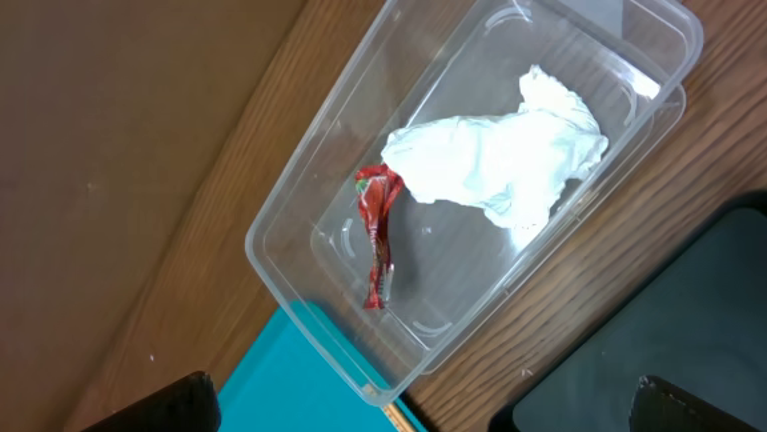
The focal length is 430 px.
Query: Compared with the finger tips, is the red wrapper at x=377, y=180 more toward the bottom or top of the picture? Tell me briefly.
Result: The red wrapper at x=377, y=180 is closer to the top edge than the finger tips.
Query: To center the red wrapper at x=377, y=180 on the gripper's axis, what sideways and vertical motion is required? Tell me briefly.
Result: Move 4.3 cm to the left and 4.6 cm down.
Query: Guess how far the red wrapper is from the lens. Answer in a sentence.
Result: From the lens, the red wrapper is about 39.8 cm away.
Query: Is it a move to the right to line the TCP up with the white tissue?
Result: yes
